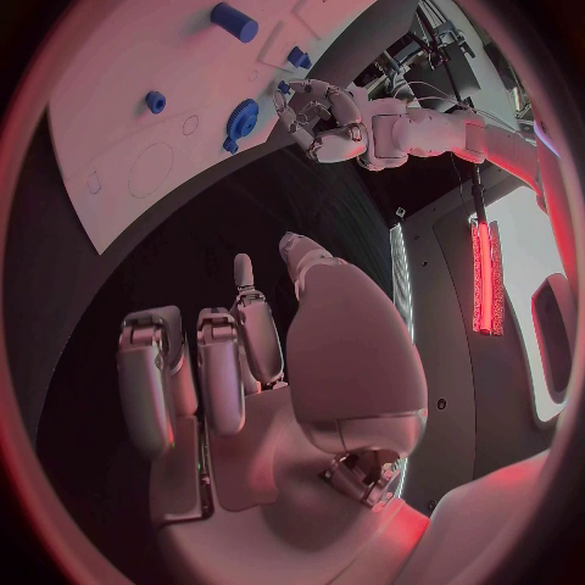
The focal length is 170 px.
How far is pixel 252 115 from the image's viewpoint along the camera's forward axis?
19.6 centimetres

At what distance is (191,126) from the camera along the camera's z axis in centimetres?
13.8

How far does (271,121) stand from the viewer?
0.288 m

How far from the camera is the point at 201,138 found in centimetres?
16.9

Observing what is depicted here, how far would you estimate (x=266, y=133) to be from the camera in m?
0.321

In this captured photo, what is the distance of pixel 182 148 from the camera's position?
0.153 m
